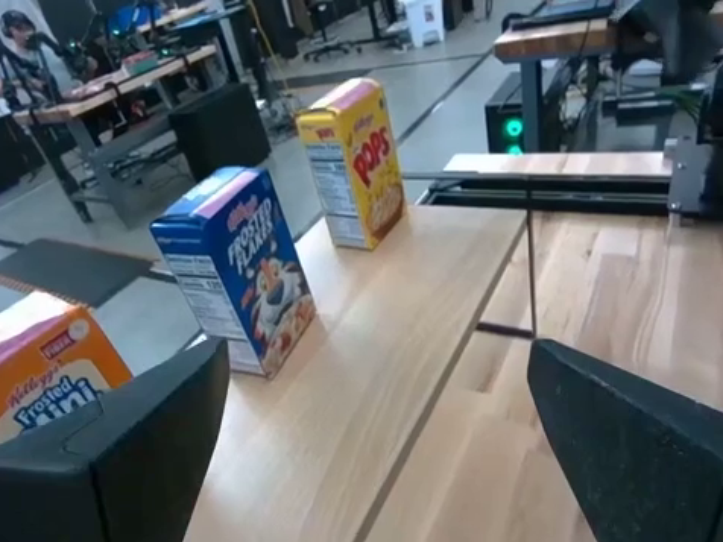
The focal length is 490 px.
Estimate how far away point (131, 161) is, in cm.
360.7
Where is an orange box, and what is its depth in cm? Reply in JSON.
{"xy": [31, 365], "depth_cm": 21.2}
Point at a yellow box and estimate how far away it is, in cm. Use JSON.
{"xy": [345, 123], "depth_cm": 37.4}
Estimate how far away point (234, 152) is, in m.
3.54
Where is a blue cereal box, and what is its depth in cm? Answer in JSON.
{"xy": [221, 233], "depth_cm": 27.5}
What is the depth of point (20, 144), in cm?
457.4
